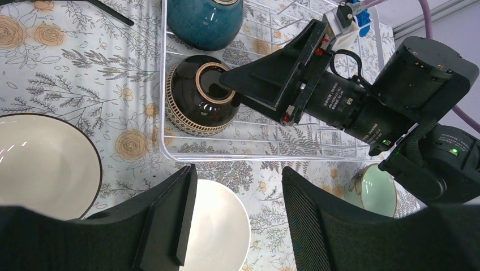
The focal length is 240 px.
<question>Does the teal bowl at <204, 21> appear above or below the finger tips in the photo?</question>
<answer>Above</answer>
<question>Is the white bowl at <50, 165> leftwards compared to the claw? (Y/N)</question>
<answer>Y</answer>
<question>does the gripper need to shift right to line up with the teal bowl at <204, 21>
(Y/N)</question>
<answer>N</answer>
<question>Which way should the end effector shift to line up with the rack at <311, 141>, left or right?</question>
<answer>Right</answer>
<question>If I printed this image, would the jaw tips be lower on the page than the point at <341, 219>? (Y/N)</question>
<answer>N</answer>
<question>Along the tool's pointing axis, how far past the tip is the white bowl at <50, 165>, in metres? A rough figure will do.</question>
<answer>About 0.07 metres</answer>
